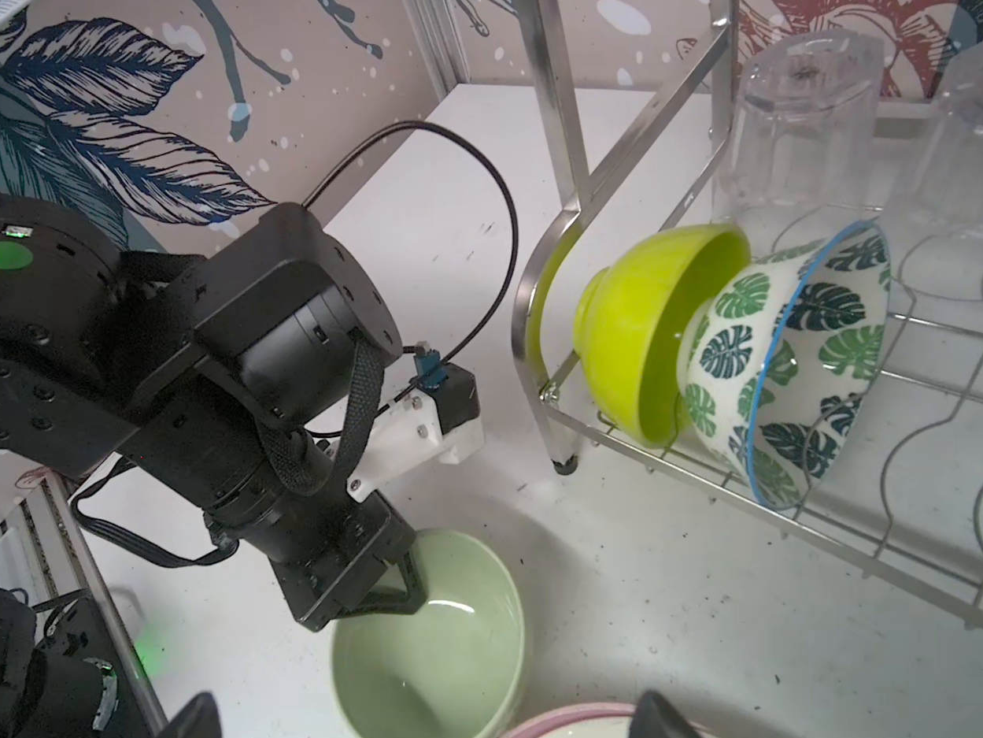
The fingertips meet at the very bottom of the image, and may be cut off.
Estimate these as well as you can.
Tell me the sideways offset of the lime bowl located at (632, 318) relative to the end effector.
9.8 cm to the right.

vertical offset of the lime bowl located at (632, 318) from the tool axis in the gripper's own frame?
1.4 cm up.

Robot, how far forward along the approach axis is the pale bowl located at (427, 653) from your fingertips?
17.1 cm.

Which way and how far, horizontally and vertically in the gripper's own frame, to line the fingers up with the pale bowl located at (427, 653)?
0.3 cm to the right, 18.5 cm down.

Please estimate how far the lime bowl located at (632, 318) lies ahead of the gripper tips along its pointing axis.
17.7 cm.

